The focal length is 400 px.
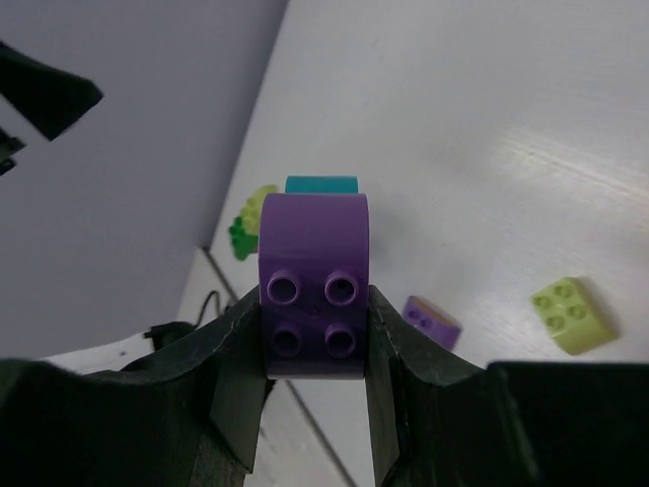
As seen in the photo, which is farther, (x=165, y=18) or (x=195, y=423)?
(x=165, y=18)

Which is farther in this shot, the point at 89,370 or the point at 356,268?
the point at 89,370

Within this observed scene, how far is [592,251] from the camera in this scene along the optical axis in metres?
0.279

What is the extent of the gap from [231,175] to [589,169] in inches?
26.23

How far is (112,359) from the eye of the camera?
523 mm

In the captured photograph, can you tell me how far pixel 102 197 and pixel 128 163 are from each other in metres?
0.077

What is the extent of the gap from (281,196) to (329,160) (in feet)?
1.378

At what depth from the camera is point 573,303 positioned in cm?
27.5

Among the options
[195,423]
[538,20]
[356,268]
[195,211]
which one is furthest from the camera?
[195,211]

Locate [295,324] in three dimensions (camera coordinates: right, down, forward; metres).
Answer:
(-0.011, 0.024, 0.117)

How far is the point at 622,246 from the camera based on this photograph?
0.871 ft

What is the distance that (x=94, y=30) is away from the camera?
59.8 cm

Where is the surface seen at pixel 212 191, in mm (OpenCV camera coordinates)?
(-246, -102, 814)

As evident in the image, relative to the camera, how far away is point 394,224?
0.428 m

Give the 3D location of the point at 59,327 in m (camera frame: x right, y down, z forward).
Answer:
(-0.542, 0.170, 0.782)

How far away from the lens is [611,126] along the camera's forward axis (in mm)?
277

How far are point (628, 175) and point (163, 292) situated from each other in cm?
84.0

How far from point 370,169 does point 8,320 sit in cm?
72.9

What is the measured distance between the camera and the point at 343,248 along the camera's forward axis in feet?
0.370

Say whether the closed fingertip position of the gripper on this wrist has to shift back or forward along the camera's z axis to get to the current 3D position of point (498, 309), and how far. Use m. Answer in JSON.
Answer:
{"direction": "forward", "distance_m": 0.179}

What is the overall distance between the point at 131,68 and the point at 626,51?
665mm

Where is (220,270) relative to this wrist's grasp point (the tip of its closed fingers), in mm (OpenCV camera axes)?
(-211, 38, 621)

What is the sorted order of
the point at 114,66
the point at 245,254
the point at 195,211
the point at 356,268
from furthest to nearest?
1. the point at 195,211
2. the point at 114,66
3. the point at 245,254
4. the point at 356,268

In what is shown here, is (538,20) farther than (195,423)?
Yes

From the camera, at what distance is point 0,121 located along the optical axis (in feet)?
1.903

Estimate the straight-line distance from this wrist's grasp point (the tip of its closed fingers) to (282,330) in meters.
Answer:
0.037

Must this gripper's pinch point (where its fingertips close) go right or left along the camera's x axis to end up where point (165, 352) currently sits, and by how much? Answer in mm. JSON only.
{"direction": "left", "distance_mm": 30}
